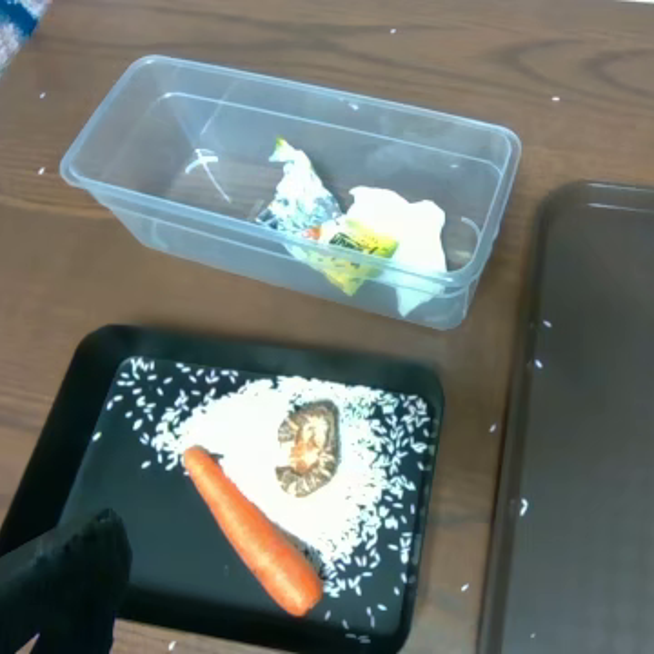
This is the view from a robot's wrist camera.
Compute the up-down displacement of the orange carrot from the gripper's pointing axis in the tool frame.
(A) up: 220 millimeters
(B) down: 220 millimeters
B
how far to strafe and how far to raise or lower to aim at the black tray located at column 195, row 591
(A) right: 139 millimeters / up: 252 millimeters
(B) right: 139 millimeters / down: 252 millimeters
(C) left: 139 millimeters / down: 252 millimeters
(D) left: 139 millimeters / up: 252 millimeters
C
Along the gripper's axis, how far is the orange carrot ahead of the jaws?
(A) 276 millimeters
(B) 94 millimeters
(C) 193 millimeters
(D) 134 millimeters
C
Would the gripper have to move left or right to meet the orange carrot?
(A) right
(B) left
B
Along the gripper's axis, how far is the black tray located at column 195, row 591 ahead of the jaws?
(A) 197 millimeters
(B) 32 millimeters
(C) 108 millimeters
(D) 59 millimeters
A
